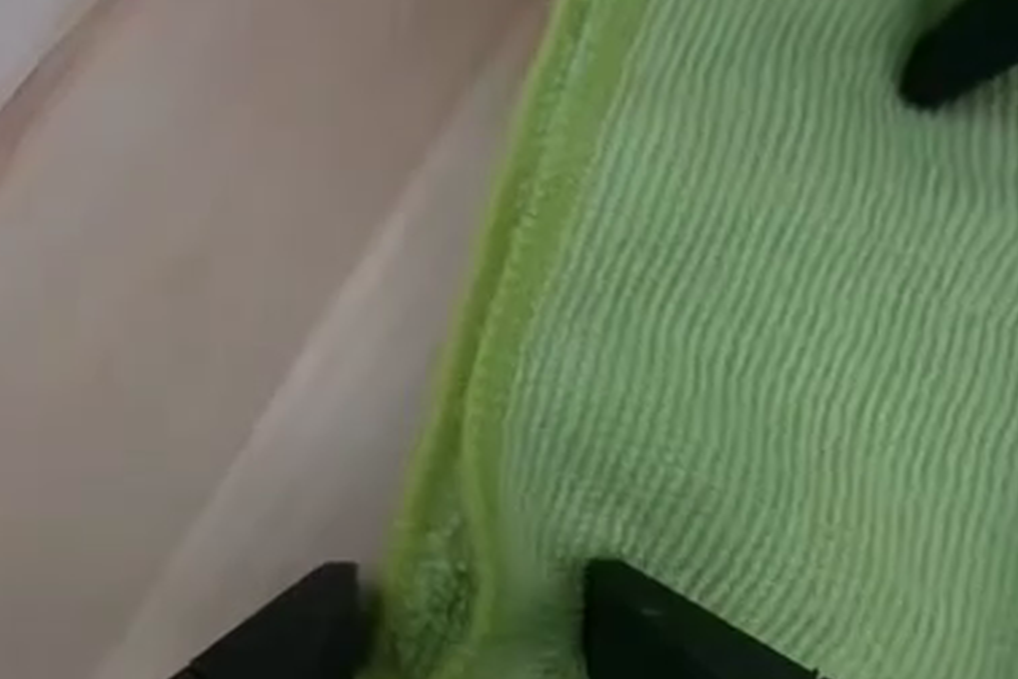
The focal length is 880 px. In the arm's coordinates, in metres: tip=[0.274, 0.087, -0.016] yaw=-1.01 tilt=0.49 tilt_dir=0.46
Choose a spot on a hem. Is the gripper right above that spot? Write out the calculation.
Hem: at (469, 669)
Where the gripper would land: (470, 599)
Error right in the image ≈ -0.001 m
Error up in the image ≈ -0.008 m
Image right, in the arm's axes = (cos(yaw), sin(yaw)) = (cos(-1.01), sin(-1.01)) = (0.532, -0.847)
Image up, in the arm's axes = (-sin(yaw), cos(yaw)) = (0.847, 0.532)
Move = error right × image right + error up × image up = -0.001 × (0.532, -0.847) + (-0.008) × (0.847, 0.532) = (-0.007, -0.003) m
New position = tip + move = (0.274, 0.087) + (-0.007, -0.003) = (0.267, 0.084) m
Length of the move = √((-0.007)² + (-0.003)²) = 0.008 m
Lined up (within 0.02 m)? 0.008 < 0.02, so yes
